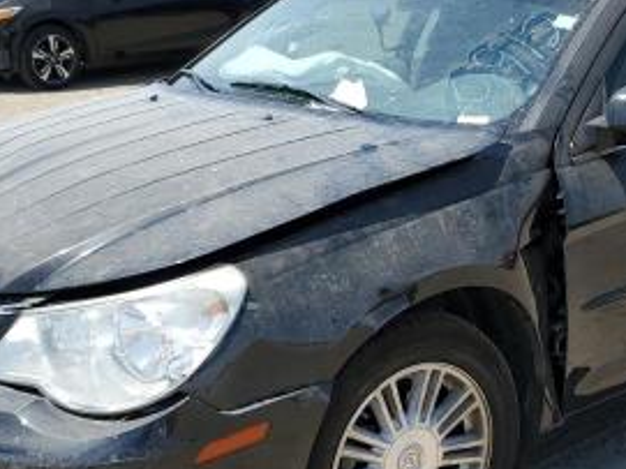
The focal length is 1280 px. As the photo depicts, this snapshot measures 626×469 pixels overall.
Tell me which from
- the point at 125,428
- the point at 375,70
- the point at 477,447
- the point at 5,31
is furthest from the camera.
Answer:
the point at 5,31

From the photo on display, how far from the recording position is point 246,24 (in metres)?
4.93

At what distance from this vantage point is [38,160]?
373cm

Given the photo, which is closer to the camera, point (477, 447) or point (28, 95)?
point (477, 447)

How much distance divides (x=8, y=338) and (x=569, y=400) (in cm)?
168

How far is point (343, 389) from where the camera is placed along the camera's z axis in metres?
3.09

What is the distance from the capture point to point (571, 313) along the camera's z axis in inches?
144

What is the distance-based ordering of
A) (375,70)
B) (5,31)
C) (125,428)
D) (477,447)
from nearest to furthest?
1. (125,428)
2. (477,447)
3. (375,70)
4. (5,31)

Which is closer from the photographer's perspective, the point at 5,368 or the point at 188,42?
the point at 5,368

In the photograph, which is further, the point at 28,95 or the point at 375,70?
the point at 28,95

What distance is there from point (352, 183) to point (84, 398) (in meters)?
0.90

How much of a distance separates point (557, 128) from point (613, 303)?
0.56 metres

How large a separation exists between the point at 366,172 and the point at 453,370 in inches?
22.6

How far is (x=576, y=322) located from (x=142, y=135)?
1402 millimetres

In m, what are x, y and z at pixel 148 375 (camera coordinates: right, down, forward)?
(-0.36, 0.32, 2.86)

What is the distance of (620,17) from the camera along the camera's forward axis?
3921 mm

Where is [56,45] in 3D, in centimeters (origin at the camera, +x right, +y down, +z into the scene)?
(-259, -192, 1322)

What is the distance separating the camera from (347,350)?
3.06m

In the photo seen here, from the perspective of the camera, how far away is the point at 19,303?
2993 mm

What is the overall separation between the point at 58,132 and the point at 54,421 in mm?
1410

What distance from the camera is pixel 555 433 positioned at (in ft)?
12.4

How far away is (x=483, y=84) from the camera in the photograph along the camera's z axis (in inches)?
152

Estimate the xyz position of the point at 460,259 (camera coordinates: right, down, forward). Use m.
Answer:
(0.39, 0.07, 3.32)
